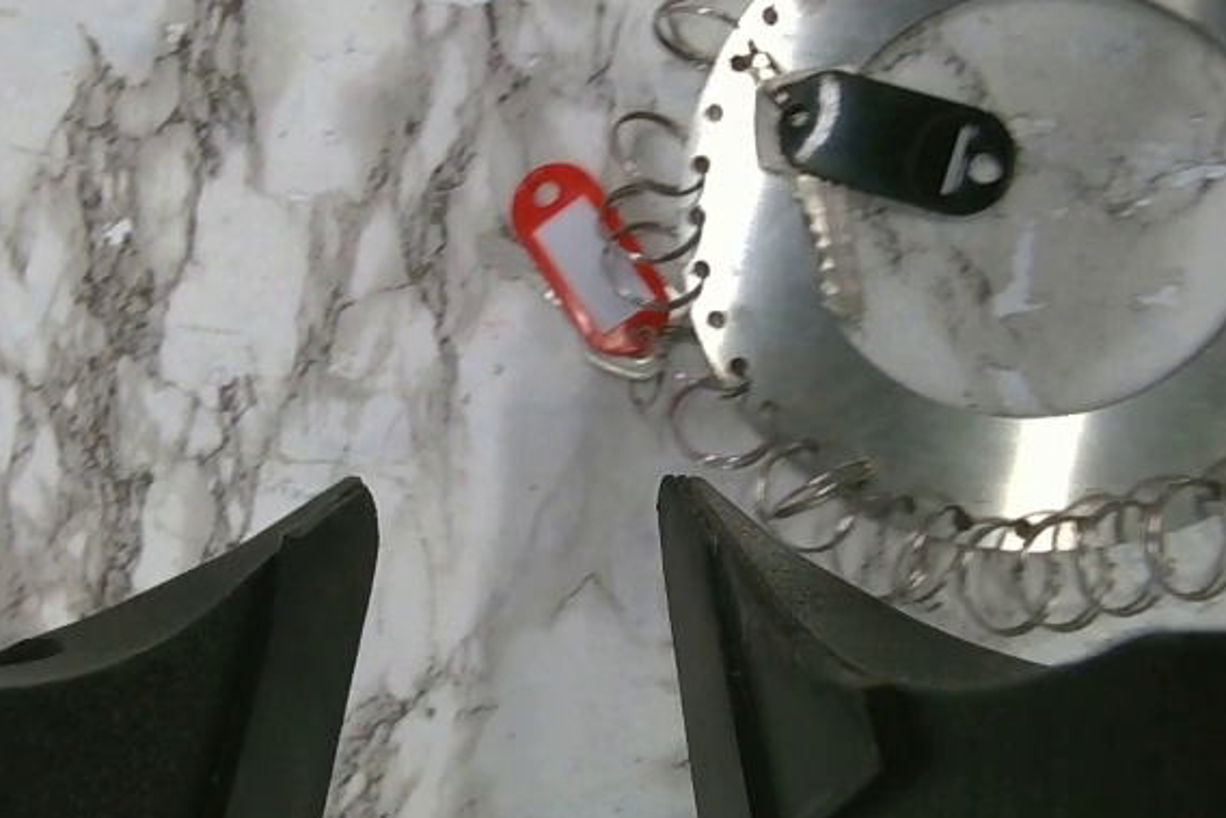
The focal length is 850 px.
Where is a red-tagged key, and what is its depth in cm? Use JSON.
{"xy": [562, 223], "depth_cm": 19.5}
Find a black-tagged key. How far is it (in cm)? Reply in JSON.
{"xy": [935, 154], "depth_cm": 17.0}
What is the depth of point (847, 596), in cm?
9.0
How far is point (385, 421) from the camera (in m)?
0.211
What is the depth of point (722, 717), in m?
0.099
